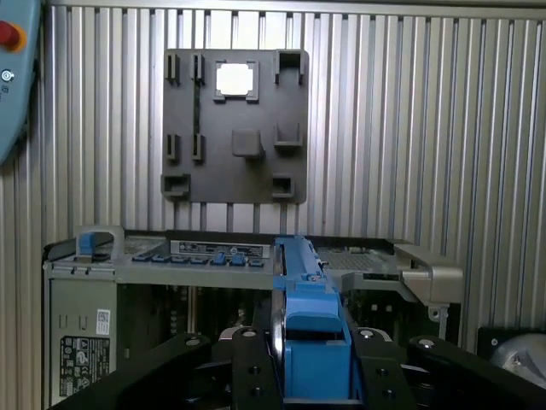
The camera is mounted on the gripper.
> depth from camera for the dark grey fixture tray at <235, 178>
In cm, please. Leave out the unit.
48.4
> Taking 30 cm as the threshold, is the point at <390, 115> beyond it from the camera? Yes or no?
Yes
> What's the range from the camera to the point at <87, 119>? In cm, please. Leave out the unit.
48.6
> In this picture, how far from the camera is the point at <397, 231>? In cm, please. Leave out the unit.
49.2
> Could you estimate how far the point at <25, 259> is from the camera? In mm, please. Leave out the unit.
494
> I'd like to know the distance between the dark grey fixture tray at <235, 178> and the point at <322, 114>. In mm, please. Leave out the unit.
154
